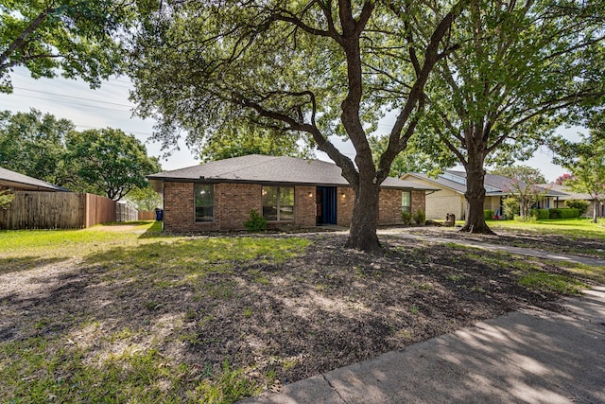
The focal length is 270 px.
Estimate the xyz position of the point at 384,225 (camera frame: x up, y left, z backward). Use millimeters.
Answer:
(-1422, -4920, -16078)

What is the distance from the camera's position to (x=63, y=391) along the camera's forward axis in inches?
76.9

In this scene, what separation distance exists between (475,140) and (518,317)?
10.8 metres

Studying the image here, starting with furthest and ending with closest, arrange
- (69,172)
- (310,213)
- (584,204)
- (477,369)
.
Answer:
(584,204), (69,172), (310,213), (477,369)

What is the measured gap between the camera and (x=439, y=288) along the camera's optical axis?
4.36 meters

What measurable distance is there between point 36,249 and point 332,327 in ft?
29.4

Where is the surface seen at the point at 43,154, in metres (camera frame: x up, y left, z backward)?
(4.01, 21.95, -22.69)

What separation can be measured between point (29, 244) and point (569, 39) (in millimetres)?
18170

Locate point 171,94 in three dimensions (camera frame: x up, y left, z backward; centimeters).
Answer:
(291, 354, -723)

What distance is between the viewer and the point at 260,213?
12.9 meters

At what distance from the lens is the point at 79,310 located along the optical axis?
3369mm

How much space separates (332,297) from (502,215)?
89.7 feet

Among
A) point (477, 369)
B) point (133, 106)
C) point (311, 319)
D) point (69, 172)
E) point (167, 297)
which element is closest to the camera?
point (477, 369)

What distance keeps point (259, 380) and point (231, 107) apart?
793 centimetres

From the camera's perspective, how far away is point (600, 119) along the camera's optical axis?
10.5m

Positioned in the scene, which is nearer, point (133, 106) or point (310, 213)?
point (133, 106)

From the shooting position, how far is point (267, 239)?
31.0 ft

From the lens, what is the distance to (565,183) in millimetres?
22891

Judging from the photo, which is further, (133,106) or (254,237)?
(254,237)

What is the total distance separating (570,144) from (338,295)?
15.2 metres

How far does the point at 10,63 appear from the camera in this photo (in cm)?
858

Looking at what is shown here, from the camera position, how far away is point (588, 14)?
21.1 feet

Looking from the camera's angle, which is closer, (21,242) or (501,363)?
(501,363)
